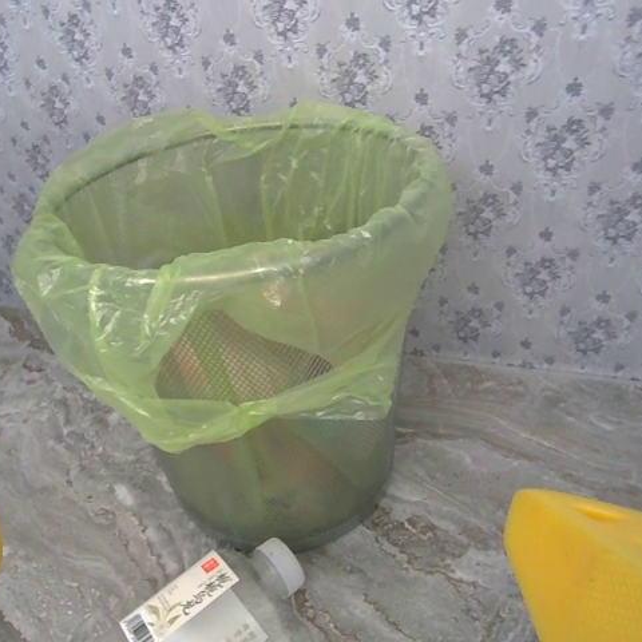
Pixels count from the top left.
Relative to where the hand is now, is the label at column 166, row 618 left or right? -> Easy: left.
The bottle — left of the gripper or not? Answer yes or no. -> No
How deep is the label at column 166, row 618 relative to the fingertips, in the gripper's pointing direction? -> The label at column 166, row 618: 0.160 m.
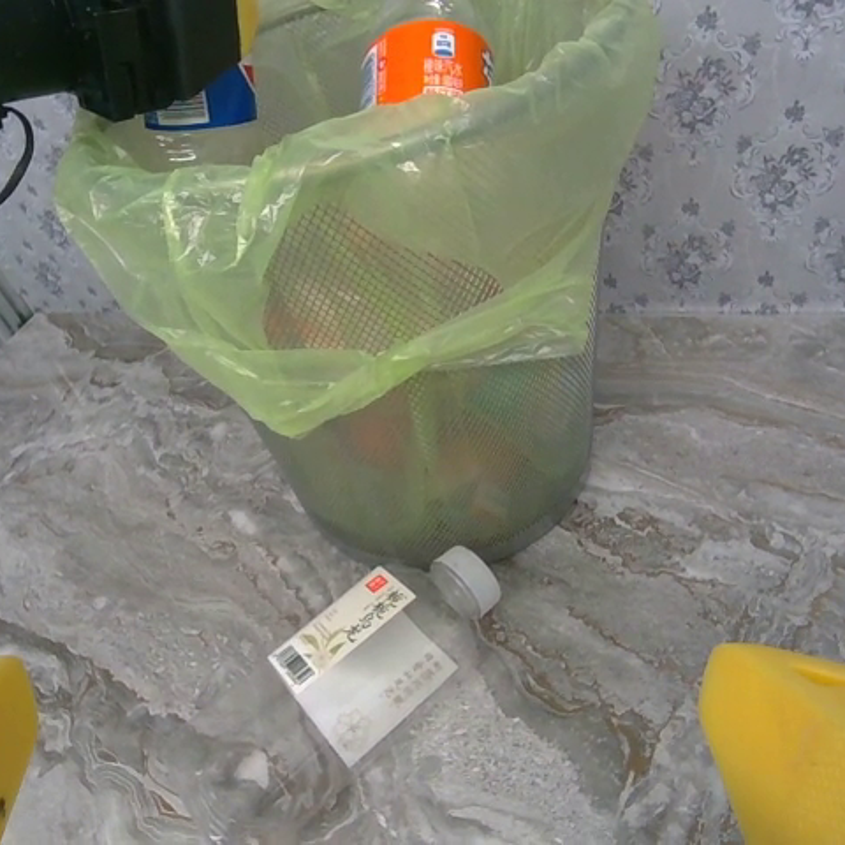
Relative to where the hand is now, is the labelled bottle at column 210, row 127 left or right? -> Easy: left.
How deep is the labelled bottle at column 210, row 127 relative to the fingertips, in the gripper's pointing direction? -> The labelled bottle at column 210, row 127: 0.293 m.
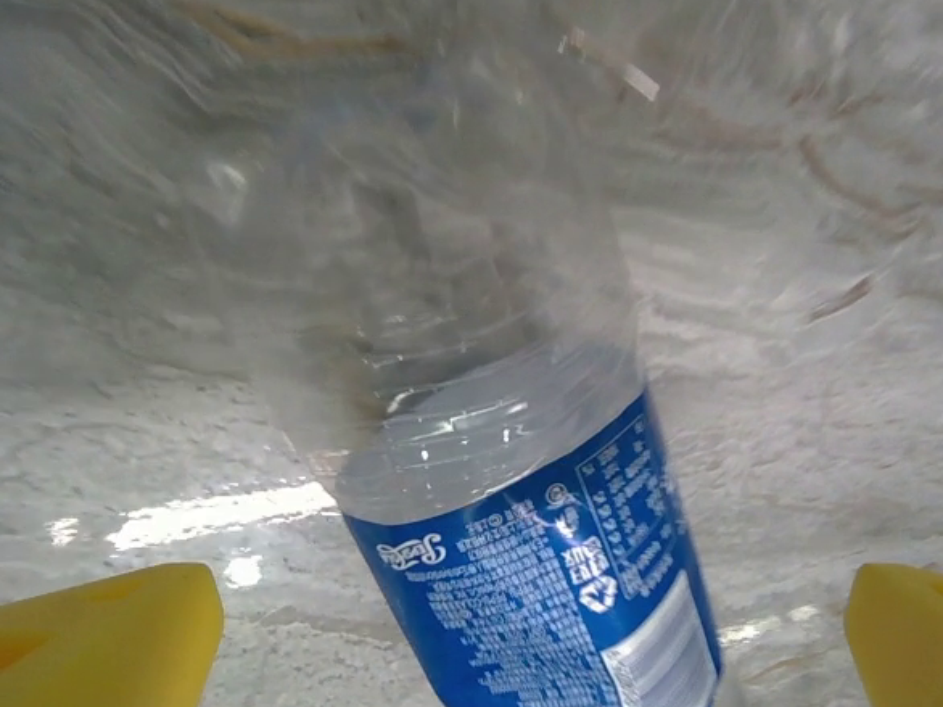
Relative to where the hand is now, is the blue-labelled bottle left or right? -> Easy: left.
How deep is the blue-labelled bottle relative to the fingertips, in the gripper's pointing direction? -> The blue-labelled bottle: 0.066 m.
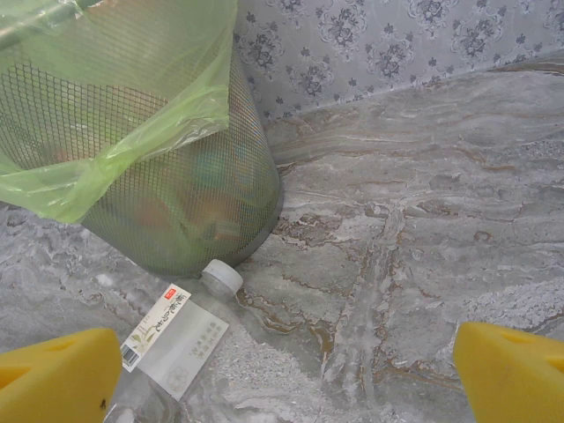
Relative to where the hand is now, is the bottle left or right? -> Easy: left.
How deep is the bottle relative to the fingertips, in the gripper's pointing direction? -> The bottle: 0.146 m.
